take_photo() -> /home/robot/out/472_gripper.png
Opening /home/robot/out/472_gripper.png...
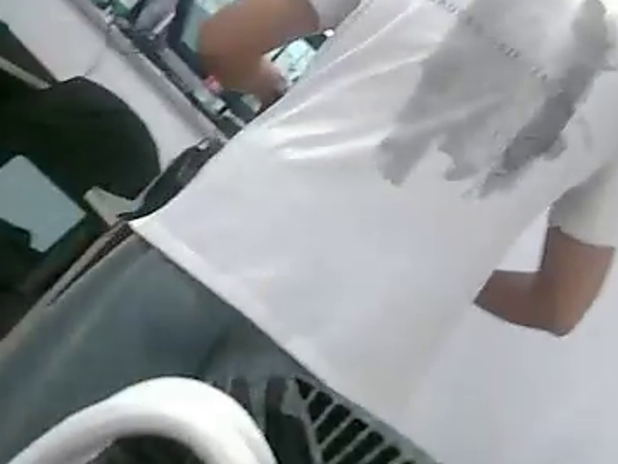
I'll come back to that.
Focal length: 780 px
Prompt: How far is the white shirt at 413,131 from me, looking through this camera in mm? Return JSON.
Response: {"answer_mm": 899}

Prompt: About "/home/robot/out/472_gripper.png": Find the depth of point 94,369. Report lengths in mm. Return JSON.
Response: {"answer_mm": 921}

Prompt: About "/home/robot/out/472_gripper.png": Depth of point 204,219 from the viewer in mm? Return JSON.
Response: {"answer_mm": 916}

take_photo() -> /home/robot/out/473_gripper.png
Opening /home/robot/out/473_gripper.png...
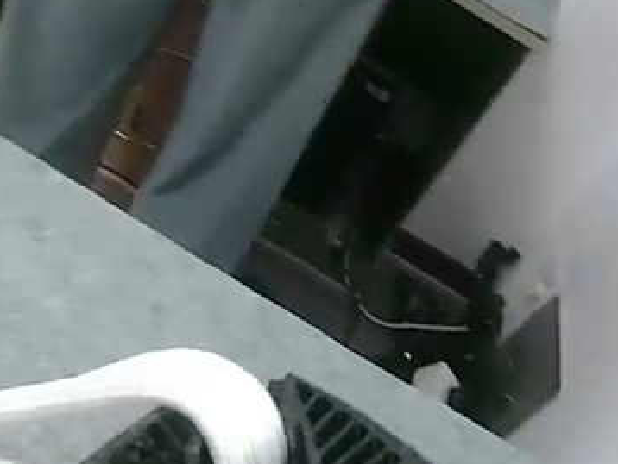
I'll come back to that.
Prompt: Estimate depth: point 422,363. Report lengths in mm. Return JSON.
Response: {"answer_mm": 1594}

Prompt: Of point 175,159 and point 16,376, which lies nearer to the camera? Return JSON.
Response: {"answer": "point 16,376"}

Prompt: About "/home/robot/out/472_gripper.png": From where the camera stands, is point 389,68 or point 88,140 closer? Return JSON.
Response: {"answer": "point 389,68"}

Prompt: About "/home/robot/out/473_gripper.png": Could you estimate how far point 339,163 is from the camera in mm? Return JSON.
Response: {"answer_mm": 1696}

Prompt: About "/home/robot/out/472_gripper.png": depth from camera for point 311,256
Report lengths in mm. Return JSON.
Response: {"answer_mm": 900}

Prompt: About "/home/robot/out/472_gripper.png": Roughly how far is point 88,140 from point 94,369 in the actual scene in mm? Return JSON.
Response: {"answer_mm": 974}

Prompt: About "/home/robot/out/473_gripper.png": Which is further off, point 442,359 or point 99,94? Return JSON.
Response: {"answer": "point 442,359"}

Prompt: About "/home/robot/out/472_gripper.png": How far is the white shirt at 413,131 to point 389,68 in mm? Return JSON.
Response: {"answer_mm": 78}

